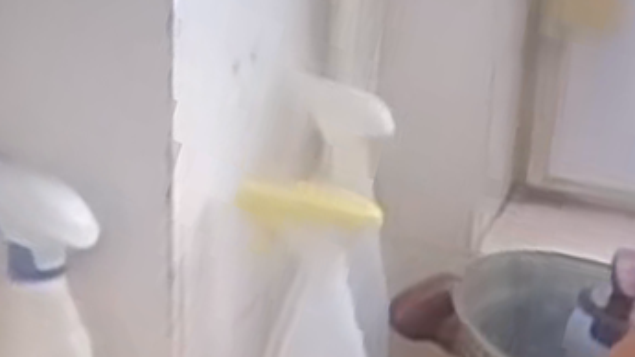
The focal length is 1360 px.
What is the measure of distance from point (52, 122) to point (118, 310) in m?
0.12

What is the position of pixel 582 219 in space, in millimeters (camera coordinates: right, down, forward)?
(255, 39, 1292)

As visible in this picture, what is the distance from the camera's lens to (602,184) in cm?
127.5

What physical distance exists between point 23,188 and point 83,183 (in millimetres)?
37

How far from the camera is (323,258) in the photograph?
3.020 ft

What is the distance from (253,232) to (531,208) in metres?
0.46

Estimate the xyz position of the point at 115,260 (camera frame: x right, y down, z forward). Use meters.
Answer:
(-0.127, 0.052, 0.876)

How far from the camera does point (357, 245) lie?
91.6 cm

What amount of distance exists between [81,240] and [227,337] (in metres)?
0.13

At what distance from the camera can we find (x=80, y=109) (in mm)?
863

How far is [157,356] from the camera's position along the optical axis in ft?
2.93

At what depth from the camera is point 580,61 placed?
127.6 cm

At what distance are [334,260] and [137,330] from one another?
138 millimetres

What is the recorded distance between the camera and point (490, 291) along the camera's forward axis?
1082 millimetres

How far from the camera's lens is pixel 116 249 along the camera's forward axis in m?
0.88

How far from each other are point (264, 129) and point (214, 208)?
0.21 m

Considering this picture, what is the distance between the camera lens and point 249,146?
3.710ft

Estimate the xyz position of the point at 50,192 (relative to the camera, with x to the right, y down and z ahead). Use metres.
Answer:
(-0.162, 0.009, 0.851)
